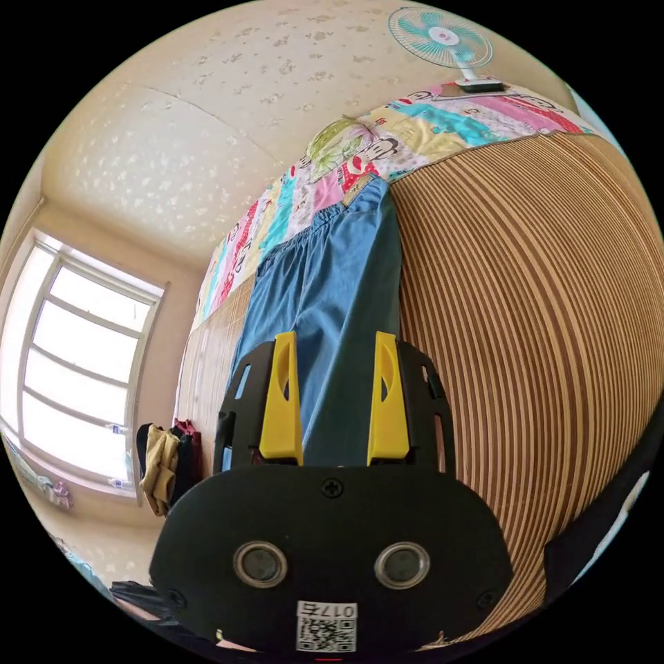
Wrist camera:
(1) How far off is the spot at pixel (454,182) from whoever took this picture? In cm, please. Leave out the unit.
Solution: 21
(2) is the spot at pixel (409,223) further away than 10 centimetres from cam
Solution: Yes.
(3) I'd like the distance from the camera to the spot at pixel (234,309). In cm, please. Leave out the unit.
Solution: 59
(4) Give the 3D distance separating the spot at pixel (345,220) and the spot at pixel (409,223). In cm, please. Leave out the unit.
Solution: 12
